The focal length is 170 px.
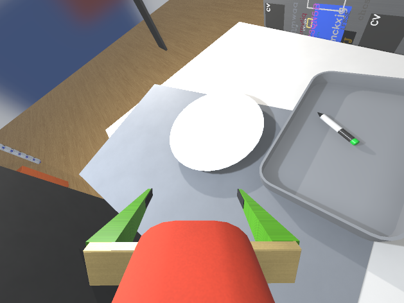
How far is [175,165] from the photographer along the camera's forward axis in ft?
1.337

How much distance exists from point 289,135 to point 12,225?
2.172 ft

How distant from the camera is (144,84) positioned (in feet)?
8.093

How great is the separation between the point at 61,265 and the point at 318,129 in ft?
2.209

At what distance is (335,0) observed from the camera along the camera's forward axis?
0.484 metres

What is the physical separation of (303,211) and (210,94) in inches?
13.30

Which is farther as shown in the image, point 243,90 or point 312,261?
point 243,90

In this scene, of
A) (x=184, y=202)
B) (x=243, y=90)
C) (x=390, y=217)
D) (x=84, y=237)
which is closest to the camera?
(x=390, y=217)

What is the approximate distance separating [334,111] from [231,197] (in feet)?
0.868

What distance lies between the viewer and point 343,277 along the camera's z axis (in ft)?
0.739

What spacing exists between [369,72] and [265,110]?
21.5cm

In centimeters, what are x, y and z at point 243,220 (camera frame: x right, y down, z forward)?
(7.2, 12.0, 30.0)

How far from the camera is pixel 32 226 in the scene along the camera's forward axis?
43.5 centimetres

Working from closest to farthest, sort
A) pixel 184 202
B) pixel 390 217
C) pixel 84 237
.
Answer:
pixel 390 217 < pixel 184 202 < pixel 84 237

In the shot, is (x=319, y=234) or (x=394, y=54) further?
(x=394, y=54)

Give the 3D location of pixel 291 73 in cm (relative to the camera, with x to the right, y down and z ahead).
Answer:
(22.2, -19.4, 42.6)

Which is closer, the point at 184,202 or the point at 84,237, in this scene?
the point at 184,202

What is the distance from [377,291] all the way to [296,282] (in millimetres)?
89

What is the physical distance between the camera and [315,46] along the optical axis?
0.443 m

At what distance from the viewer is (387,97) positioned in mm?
316

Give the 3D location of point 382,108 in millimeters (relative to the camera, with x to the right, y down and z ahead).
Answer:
(326, -77, 309)

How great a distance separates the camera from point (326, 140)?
1.034 ft

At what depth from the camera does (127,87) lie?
102.16 inches
